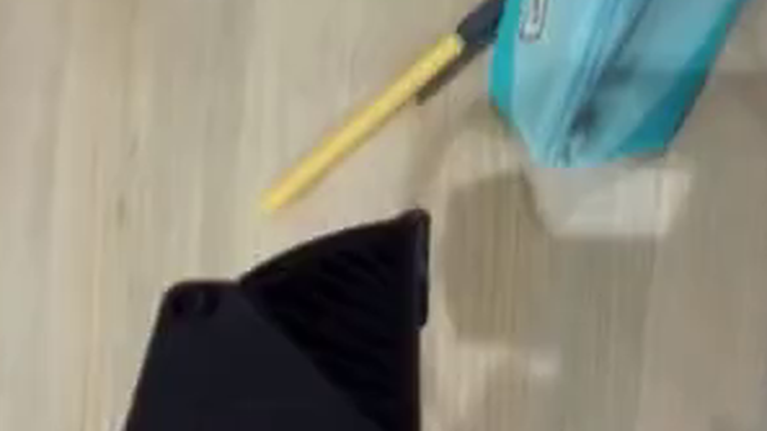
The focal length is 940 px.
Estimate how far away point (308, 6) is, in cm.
41.0
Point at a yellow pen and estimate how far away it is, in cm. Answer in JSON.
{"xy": [440, 63], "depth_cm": 38.7}
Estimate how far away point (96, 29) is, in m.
0.436
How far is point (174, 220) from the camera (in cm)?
42.5
